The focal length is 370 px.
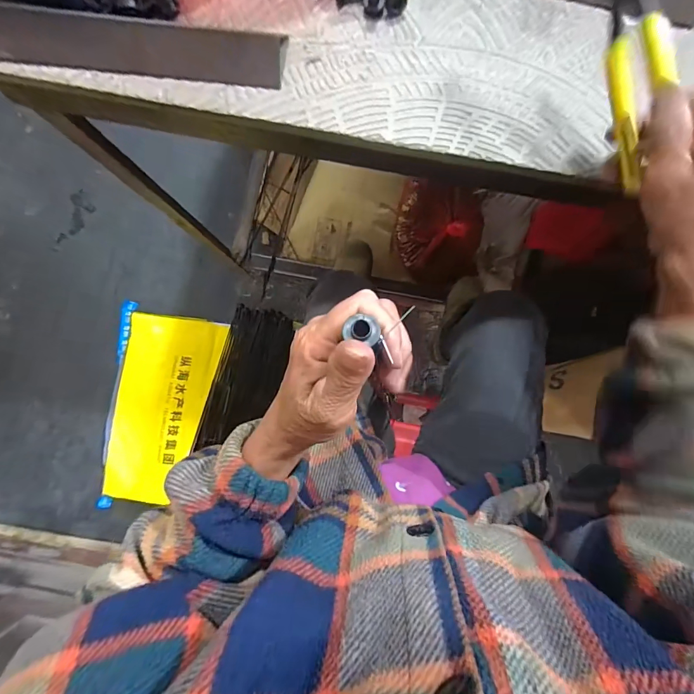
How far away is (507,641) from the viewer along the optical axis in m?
0.189

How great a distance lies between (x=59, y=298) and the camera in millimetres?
1192

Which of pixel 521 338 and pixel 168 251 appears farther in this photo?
pixel 168 251

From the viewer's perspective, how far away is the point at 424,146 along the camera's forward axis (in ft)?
0.998

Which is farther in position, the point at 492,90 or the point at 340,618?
the point at 492,90

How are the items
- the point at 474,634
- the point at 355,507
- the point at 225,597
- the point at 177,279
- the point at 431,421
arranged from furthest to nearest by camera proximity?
the point at 177,279 > the point at 431,421 > the point at 355,507 > the point at 225,597 > the point at 474,634

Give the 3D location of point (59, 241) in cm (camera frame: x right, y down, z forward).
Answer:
(-87.3, -32.6, 118.5)

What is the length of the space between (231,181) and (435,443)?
38.27 inches

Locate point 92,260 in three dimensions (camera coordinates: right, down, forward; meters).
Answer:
(-0.758, -0.266, 1.162)

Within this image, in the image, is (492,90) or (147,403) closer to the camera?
(492,90)

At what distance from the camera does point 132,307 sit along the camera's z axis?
42.89 inches

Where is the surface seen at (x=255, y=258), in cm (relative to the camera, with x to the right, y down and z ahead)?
(-23.7, -23.7, 99.9)

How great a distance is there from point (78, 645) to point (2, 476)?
1242 mm

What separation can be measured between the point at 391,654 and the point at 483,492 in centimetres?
26.4

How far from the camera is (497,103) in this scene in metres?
0.305

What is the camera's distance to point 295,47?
1.028 feet

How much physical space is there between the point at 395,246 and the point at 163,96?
0.744m

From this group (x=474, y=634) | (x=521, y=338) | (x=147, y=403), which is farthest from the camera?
(x=147, y=403)

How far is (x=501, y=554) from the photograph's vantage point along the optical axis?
265 millimetres

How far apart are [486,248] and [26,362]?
1.432 m

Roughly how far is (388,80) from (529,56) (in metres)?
0.129

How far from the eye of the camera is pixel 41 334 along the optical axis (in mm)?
1197

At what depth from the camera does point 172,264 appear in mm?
1188
